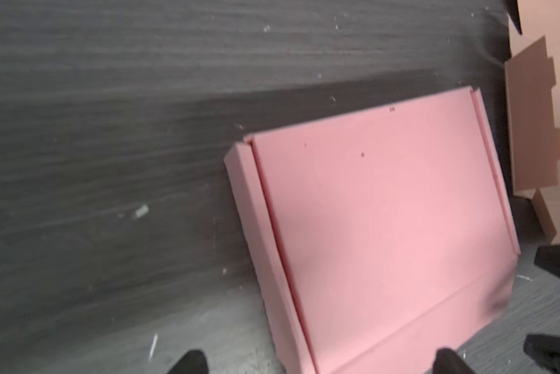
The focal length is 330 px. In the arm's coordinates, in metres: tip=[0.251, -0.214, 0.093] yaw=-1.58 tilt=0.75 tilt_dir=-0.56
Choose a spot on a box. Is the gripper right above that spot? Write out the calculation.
Box: pixel (371, 193)
Spot straight below the gripper: (242, 314)
Error right in the image ~ 0.050 m
Error up in the image ~ 0.055 m
Image right, in the arm's axes = (cos(yaw), sin(yaw)) = (cos(-1.58), sin(-1.58)) = (-0.009, -1.000)
Image up, in the arm's axes = (-sin(yaw), cos(yaw)) = (1.000, -0.009)
Move = error right * image right + error up * image up = 0.050 * (-0.009, -1.000) + 0.055 * (1.000, -0.009) = (0.055, -0.050) m
Target = tip + move = (0.251, -0.214) + (0.055, -0.050) = (0.306, -0.264) m
Length of the move = sqrt(0.055**2 + (-0.050)**2) = 0.074 m
Lined up (within 0.02 m)? 0.074 >= 0.02, so no
